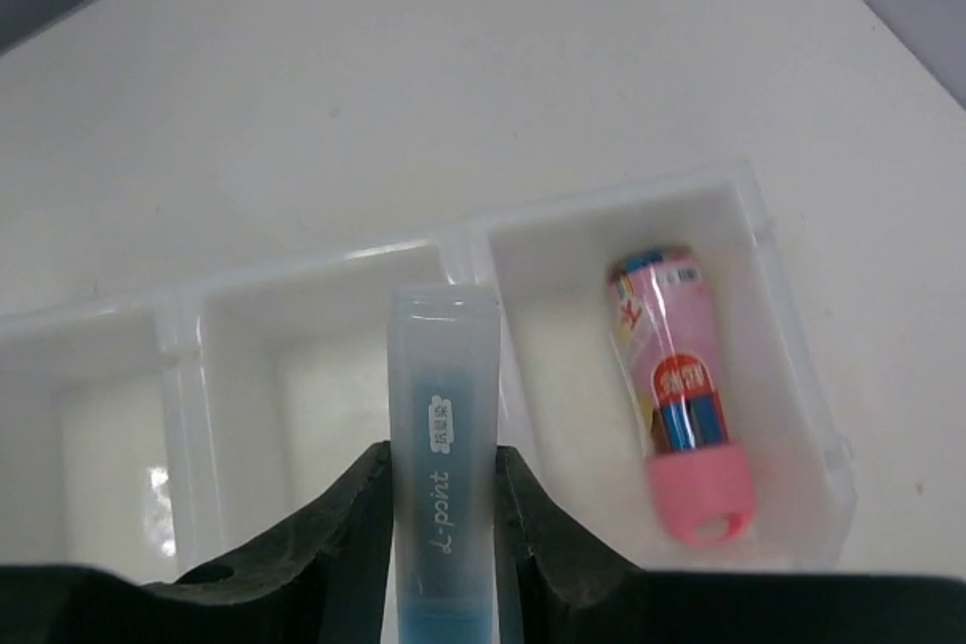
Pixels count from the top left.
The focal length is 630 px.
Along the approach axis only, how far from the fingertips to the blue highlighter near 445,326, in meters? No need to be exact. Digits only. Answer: 0.01
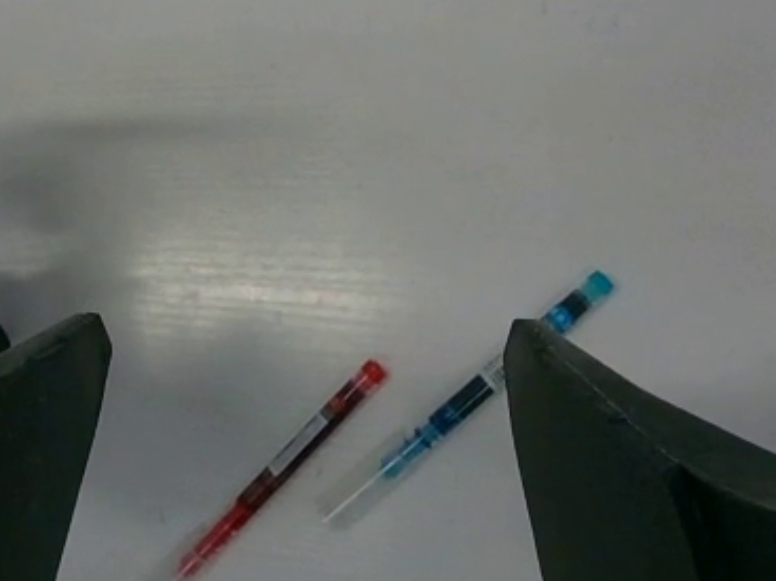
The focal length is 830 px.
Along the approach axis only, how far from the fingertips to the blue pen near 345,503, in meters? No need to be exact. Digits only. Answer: 0.04
